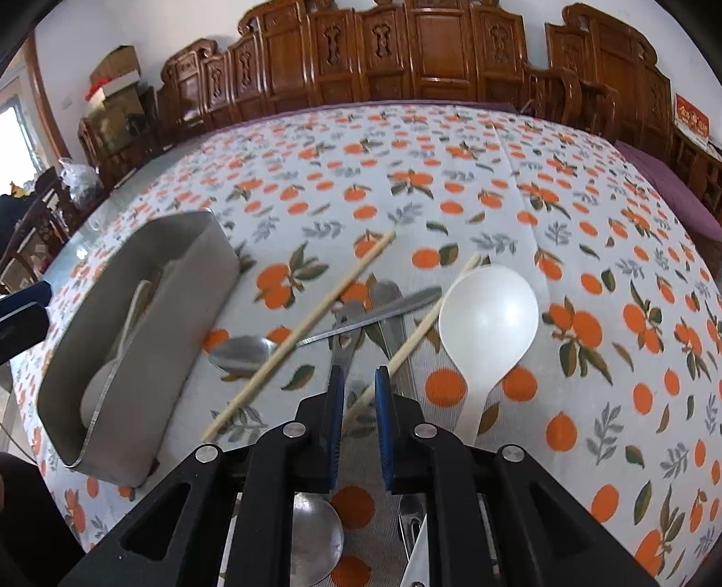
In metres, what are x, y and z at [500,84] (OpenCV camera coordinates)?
(0.555, -0.844, 0.802)

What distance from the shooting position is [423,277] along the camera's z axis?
0.185 meters

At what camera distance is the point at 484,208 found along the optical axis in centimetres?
22.8

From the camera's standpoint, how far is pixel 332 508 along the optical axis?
102 mm

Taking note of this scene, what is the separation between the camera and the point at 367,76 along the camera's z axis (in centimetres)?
95.6

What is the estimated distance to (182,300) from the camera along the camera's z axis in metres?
0.154

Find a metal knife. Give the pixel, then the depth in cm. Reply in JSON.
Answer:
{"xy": [379, 312], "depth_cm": 17.2}

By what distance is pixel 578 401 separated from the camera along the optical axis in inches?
4.47

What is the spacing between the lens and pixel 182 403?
14.6 cm

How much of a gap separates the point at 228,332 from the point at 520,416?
0.610 feet

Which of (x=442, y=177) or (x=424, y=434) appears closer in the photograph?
(x=424, y=434)

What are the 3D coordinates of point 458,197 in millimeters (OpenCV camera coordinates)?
(90, -89, 243)

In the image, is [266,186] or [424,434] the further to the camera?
[266,186]

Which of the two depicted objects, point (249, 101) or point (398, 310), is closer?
point (398, 310)

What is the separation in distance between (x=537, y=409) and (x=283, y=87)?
4.897 ft

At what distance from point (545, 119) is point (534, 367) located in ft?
2.832

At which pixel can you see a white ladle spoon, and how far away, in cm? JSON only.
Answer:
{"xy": [490, 312], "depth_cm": 14.1}

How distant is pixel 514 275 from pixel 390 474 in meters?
0.121

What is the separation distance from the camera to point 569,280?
0.543 feet
